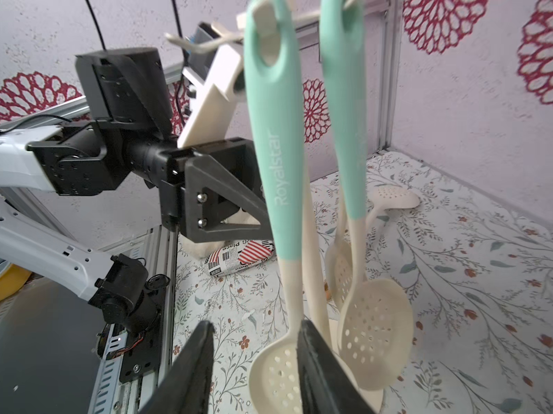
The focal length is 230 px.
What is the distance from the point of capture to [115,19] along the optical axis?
444 mm

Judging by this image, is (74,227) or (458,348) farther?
(74,227)

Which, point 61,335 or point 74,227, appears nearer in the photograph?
point 61,335

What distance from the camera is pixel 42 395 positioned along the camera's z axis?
39.4 centimetres

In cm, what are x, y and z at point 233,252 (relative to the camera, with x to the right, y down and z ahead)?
(-9.9, 9.4, 51.6)

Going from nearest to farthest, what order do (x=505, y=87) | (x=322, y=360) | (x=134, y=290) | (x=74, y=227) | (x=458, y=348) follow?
(x=322, y=360) < (x=458, y=348) < (x=134, y=290) < (x=505, y=87) < (x=74, y=227)

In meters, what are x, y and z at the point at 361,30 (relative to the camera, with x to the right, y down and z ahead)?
(0.029, -0.058, 0.084)

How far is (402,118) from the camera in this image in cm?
73.0

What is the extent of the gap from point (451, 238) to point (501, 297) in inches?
4.67

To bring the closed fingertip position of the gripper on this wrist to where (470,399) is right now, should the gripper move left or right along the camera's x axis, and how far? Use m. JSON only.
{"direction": "right", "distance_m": 0.244}

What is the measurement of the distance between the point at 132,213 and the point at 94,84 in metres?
0.574

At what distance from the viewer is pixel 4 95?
43.8 centimetres

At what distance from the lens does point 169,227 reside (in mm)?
191

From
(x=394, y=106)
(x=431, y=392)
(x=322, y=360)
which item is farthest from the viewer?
(x=394, y=106)

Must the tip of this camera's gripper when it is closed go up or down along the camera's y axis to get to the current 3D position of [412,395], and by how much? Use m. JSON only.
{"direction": "down", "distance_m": 0.179}

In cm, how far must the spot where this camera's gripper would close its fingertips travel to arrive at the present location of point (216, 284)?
44.8

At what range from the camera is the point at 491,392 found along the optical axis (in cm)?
31.6

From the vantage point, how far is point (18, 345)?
0.483m

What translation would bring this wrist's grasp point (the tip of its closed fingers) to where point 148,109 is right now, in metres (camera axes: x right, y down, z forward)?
(-0.106, -0.130, 0.099)

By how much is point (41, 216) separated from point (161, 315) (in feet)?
1.469

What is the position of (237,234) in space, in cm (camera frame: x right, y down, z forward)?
(-3.0, 1.9, 17.2)

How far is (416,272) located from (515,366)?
15.1 centimetres

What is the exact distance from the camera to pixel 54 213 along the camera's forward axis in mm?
593

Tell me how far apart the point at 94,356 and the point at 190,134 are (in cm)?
51.1

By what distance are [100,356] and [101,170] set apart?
41.3cm

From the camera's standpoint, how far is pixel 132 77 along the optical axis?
18.0 cm

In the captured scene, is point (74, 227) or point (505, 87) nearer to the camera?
point (505, 87)
